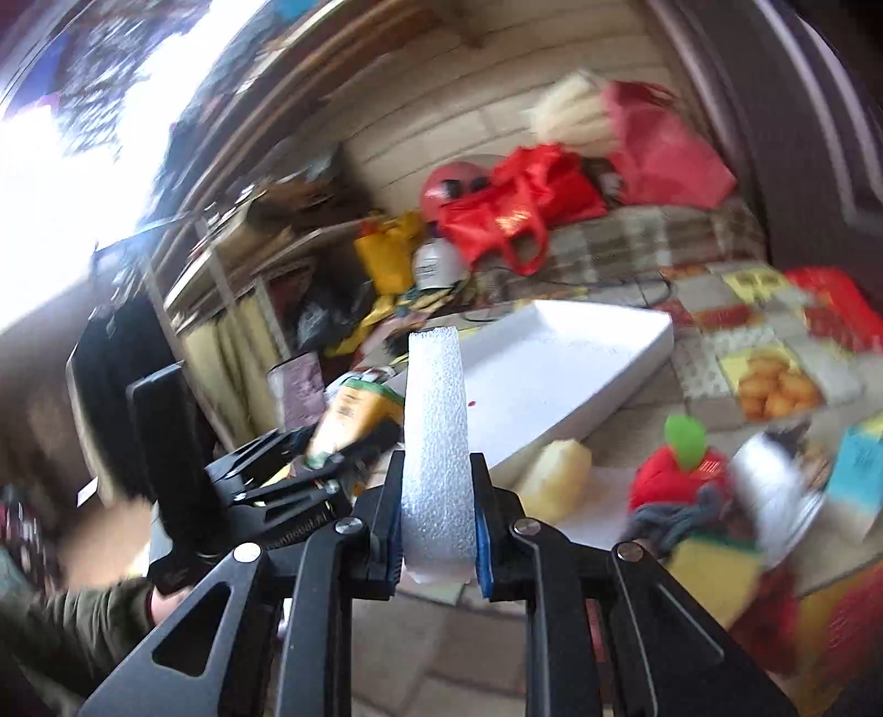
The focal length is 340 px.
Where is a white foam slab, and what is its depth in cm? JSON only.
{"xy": [436, 441], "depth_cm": 11.5}
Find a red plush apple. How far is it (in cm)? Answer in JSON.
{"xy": [675, 471], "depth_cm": 14.9}
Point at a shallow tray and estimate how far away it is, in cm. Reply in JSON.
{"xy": [557, 380], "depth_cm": 36.8}
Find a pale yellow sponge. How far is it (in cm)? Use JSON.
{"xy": [555, 474], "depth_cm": 18.7}
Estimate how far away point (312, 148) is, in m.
1.186
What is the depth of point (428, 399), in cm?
13.0
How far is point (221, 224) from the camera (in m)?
0.864
